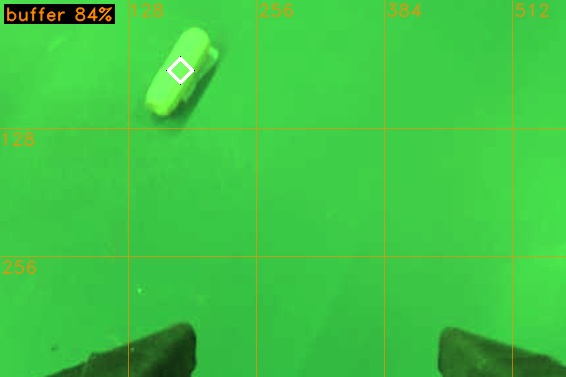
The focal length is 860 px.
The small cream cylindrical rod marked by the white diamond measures 0.010m across.
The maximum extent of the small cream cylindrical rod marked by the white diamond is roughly 0.025m.
